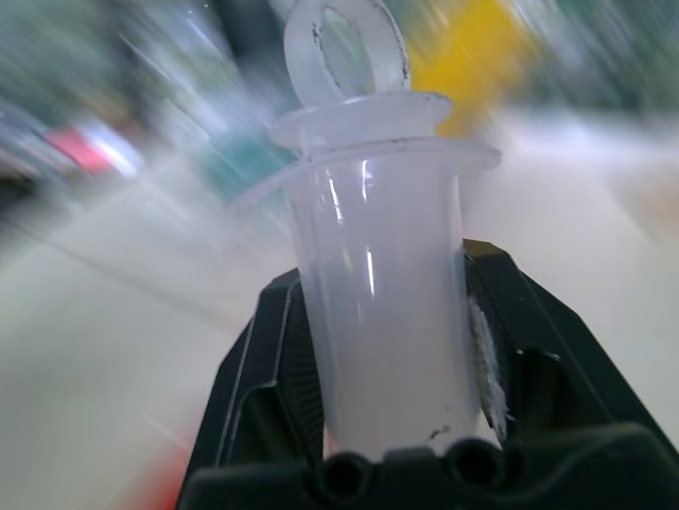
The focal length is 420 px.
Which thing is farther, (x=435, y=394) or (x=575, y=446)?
(x=435, y=394)

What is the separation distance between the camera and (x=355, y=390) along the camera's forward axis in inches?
3.19

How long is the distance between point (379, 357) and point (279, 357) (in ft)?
0.07

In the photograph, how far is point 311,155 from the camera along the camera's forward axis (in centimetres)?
7.9

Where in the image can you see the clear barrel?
(382, 309)

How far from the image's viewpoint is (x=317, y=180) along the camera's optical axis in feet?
0.25

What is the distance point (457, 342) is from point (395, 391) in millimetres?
15

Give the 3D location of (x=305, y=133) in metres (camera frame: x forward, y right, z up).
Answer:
(0.080, -0.006, 0.023)

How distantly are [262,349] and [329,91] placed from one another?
0.05 metres

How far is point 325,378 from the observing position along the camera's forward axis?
3.25 inches

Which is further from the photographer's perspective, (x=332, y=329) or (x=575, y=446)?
(x=332, y=329)

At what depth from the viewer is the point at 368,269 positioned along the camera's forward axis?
0.08 metres

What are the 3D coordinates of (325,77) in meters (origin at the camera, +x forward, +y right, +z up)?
(0.082, -0.002, 0.035)

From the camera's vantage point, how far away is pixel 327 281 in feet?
0.26

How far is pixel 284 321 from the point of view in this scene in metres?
0.07

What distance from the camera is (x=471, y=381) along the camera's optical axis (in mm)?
82
